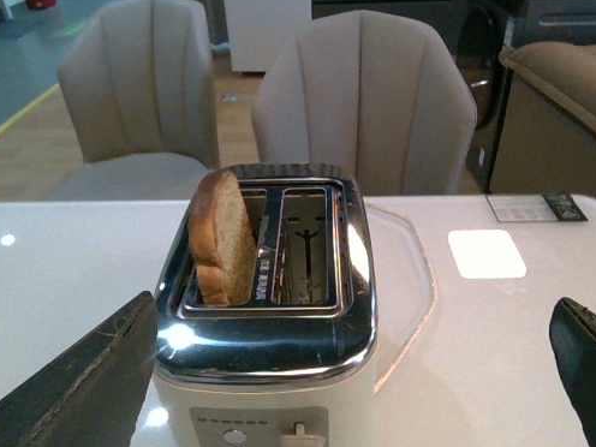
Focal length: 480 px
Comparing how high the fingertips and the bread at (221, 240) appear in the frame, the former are lower.
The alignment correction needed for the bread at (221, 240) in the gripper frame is 73 mm left and 118 mm down.
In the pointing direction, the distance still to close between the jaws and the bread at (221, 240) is 199 mm.
